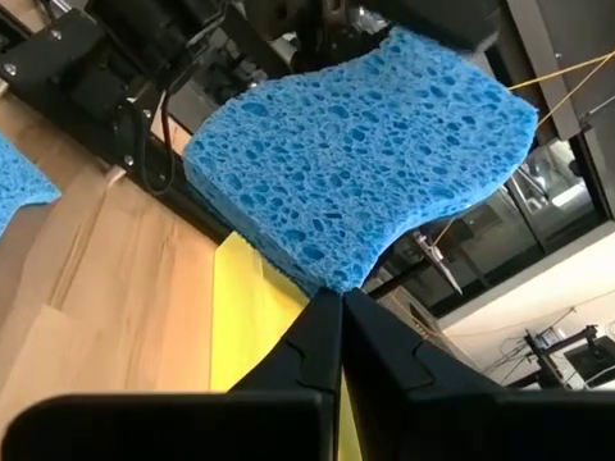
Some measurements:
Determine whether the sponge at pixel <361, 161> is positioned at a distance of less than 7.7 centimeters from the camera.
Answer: no
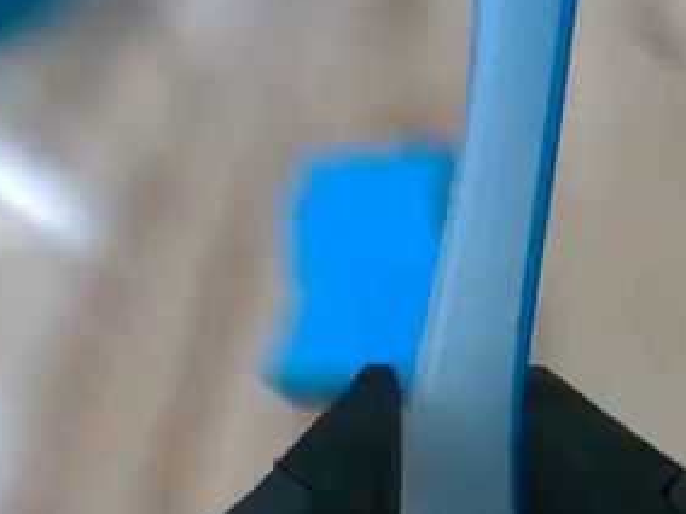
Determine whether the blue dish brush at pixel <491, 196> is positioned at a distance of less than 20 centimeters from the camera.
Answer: yes
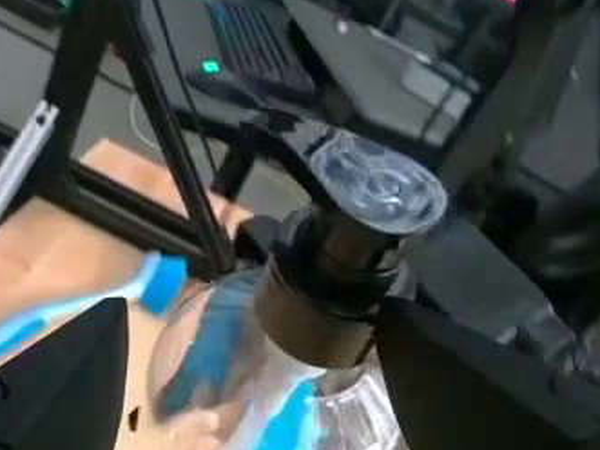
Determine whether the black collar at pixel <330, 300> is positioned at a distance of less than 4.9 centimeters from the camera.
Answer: no
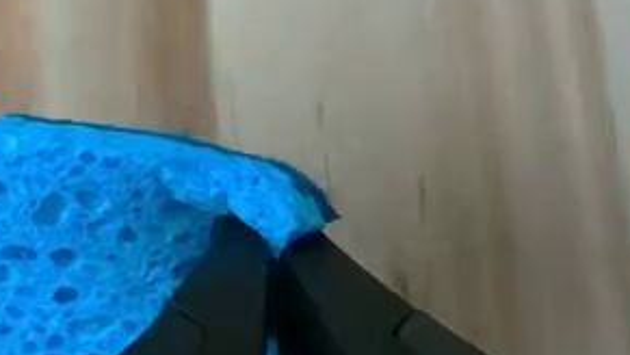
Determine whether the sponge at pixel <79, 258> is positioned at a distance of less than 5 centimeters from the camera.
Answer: no
